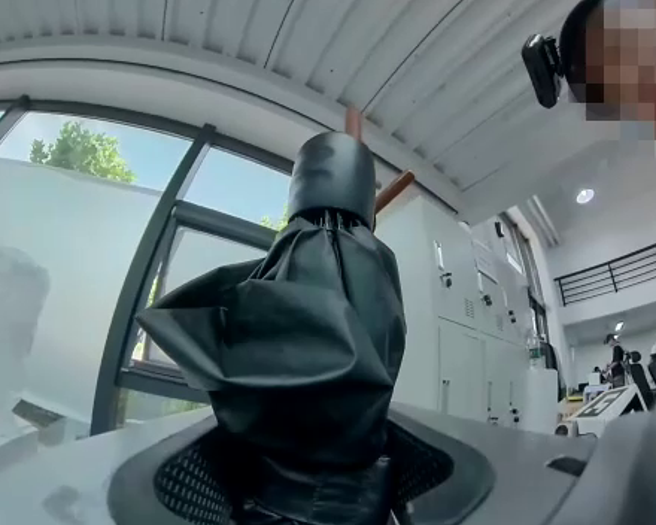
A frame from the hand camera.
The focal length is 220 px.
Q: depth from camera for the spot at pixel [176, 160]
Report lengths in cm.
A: 115.9 cm
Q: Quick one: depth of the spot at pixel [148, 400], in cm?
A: 68.8 cm
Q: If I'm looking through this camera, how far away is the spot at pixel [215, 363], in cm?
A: 6.5 cm
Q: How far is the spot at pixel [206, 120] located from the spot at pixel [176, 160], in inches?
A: 13.6 in
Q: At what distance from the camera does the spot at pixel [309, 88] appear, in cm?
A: 135.8 cm
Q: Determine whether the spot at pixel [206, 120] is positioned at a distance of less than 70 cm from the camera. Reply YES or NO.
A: NO
